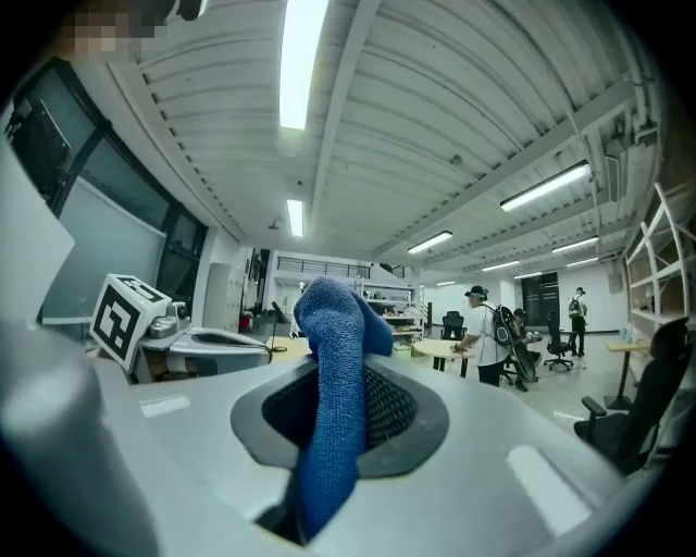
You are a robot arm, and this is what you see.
The surface at column 247, row 205 and the surface at column 475, row 166 differ in depth, and the closer of them is the surface at column 475, row 166.
The surface at column 469, row 341 has a depth from the camera of 4.9 feet.
The camera is separated from the surface at column 223, row 185 by 6.2 feet.
Along the camera's viewing axis, the surface at column 295, row 139 is 4.3 feet out.
Measured from the camera, the closer of the surface at column 393, row 236 and the surface at column 418, row 153 is the surface at column 418, row 153.
The distance from the surface at column 418, row 153 to the surface at column 469, row 341 is 6.9 feet.
The actual distance between the surface at column 223, row 185 and the surface at column 247, row 205 is close to 1.9 feet.
